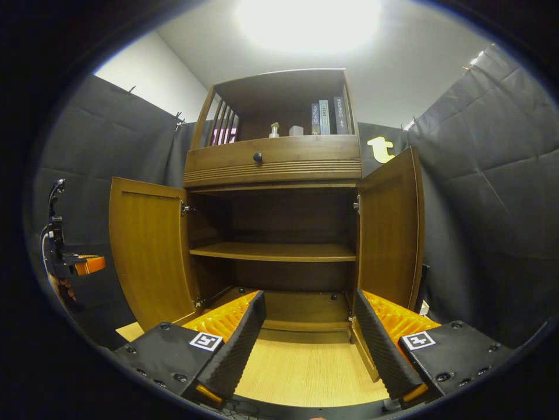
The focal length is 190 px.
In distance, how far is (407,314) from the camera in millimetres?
78

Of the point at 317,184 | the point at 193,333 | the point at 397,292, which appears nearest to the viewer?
the point at 193,333

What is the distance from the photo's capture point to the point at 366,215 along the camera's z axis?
1.286 ft

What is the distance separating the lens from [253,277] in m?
0.85

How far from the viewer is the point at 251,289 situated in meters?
0.82

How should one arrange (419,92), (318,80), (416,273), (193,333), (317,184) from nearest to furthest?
(193,333) < (416,273) < (317,184) < (318,80) < (419,92)

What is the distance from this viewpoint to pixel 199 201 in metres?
0.63

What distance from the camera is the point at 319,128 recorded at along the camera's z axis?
2.066 ft

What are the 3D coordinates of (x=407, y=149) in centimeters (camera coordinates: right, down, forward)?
(16.0, -9.1, 18.6)

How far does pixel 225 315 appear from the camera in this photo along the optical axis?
10.2cm

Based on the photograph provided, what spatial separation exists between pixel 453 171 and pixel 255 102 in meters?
1.09

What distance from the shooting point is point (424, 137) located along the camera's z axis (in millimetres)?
887

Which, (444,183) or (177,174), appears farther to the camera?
(177,174)

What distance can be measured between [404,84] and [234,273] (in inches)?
88.71

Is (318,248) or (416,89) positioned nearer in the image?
(318,248)

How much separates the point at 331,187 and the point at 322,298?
0.55m

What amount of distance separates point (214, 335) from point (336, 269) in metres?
0.80

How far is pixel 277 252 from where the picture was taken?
55.7 cm

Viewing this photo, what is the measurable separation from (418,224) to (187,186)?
606mm

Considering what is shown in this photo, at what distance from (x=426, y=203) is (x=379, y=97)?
3.926 feet

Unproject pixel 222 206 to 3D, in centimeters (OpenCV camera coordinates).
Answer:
(-24.7, -1.6, 77.7)

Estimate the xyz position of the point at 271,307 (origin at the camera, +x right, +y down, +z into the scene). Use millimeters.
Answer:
(-45, 426, 636)

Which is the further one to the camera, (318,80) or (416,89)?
(416,89)
